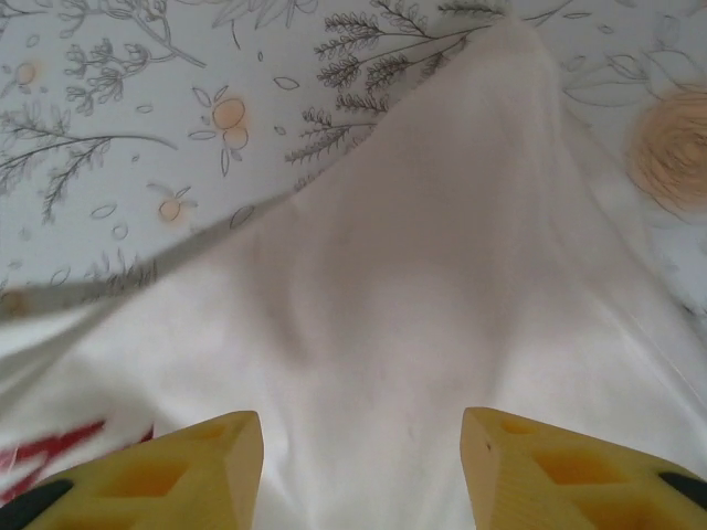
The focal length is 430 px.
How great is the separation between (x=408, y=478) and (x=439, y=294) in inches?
2.47

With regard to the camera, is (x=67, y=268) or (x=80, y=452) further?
(x=67, y=268)

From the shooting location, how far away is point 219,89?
161 mm

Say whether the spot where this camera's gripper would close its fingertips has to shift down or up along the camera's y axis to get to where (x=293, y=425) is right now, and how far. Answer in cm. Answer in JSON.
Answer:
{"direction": "down", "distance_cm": 2.1}

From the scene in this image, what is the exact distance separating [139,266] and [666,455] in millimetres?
190

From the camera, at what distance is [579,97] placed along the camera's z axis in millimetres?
140

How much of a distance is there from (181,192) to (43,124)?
0.228 feet

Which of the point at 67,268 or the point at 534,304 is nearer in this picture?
the point at 534,304

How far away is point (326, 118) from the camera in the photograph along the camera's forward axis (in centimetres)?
15.4

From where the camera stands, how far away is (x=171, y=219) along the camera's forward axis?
0.162 metres

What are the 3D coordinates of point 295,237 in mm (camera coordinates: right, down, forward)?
(-22, -9, 154)

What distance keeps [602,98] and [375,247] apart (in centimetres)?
8.8

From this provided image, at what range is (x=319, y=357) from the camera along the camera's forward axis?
0.151 m

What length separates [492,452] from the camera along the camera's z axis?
75 mm

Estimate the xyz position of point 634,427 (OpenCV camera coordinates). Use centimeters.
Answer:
(8.7, 5.1, 13.3)

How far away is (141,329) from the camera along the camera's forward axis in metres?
0.162

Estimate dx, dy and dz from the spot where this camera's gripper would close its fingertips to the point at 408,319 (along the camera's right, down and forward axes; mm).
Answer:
(16, -17, 53)

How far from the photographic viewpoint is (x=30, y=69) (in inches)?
6.91

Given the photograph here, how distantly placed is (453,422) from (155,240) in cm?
12.6

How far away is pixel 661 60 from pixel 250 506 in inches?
6.75

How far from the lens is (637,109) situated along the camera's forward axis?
13.6cm

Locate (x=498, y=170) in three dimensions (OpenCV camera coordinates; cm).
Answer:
(4.7, -3.1, 14.3)

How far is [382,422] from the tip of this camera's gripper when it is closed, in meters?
0.056

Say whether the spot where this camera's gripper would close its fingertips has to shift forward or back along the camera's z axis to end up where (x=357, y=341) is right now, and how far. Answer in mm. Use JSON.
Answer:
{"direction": "forward", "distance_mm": 55}

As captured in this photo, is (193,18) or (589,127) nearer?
(589,127)
